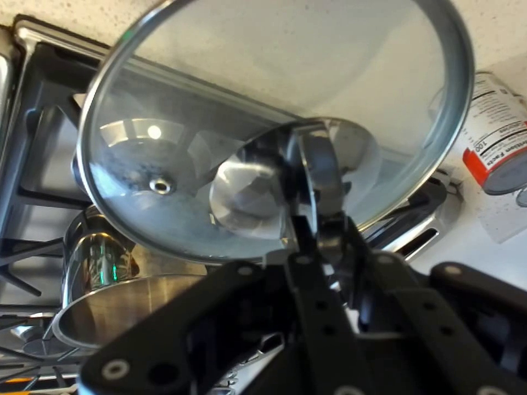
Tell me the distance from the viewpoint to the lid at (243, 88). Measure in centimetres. 16.8 centimetres or so.
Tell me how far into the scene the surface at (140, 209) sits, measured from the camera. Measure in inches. Its depth is about 7.6 inches.
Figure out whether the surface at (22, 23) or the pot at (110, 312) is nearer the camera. The surface at (22, 23), I think.
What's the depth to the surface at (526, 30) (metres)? Its depth is about 0.411 metres.
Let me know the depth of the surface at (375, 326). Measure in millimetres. The surface at (375, 326) sits about 121 millimetres away.
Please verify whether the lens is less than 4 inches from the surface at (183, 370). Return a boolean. True
